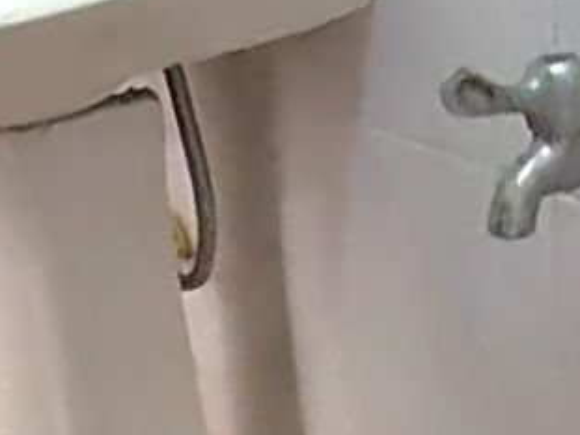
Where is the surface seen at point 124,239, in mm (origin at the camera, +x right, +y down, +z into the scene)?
(-114, 16, 878)

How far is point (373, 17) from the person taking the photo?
0.74 metres

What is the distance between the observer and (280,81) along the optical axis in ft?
2.81

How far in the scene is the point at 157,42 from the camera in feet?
2.83

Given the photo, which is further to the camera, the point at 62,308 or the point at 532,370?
the point at 62,308

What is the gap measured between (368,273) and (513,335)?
0.463 feet

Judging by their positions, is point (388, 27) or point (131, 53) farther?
point (131, 53)

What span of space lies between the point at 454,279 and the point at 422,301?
4.0 centimetres

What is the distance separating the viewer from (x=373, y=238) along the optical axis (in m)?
0.80

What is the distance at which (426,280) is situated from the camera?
76.2 cm

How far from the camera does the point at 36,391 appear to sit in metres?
0.88

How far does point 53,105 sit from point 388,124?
28.1cm

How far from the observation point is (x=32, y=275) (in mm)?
867

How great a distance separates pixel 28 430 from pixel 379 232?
29.5 cm

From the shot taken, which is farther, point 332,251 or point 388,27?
point 332,251

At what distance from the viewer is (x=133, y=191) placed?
86.5cm

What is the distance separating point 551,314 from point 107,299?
0.35m

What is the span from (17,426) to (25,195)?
169 millimetres

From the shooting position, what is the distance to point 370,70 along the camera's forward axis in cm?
75.4

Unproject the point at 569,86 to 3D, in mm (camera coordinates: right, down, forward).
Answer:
(112, -53, 476)

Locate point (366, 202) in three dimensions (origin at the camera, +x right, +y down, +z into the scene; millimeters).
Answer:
(51, -10, 795)
